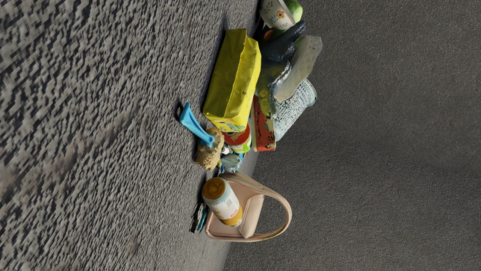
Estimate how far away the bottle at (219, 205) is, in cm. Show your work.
Edges: (209, 179), (236, 226)
Actual size parallel to the image plane ≈ 13.4 cm
Size in pixels = √((236 − 209)² + (226 − 179)²) = 54 px
Focal length ≈ 340 px
Distance from the camera = focal length × actual size / size in pixels = 340 × 13.4 / 54 = 84.4 cm
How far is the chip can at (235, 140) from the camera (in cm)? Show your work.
Edges: (225, 142), (251, 134)
Actual size parallel to the image plane ≈ 7.2 cm
Size in pixels = √((251 − 225)² + (142 − 134)²) = 27 px
Distance from the camera = focal length × actual size / size in pixels = 340 × 7.2 / 27 = 90.7 cm
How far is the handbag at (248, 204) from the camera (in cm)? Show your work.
Edges: (207, 212), (292, 212)
Actual size parallel to the image plane ≈ 23.7 cm
Size in pixels = 292 − 207 = 85 px
Distance from the camera = focal length × actual size / size in pixels = 340 × 23.7 / 85 = 94.8 cm
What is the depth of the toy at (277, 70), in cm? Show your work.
Edges: (301, 21), (268, 118)
Actual size parallel to the image plane ≈ 26.5 cm
Size in pixels = √((301 − 268)² + (118 − 21)²) = 102 px
Distance from the camera = focal length × actual size / size in pixels = 340 × 26.5 / 102 = 88.3 cm
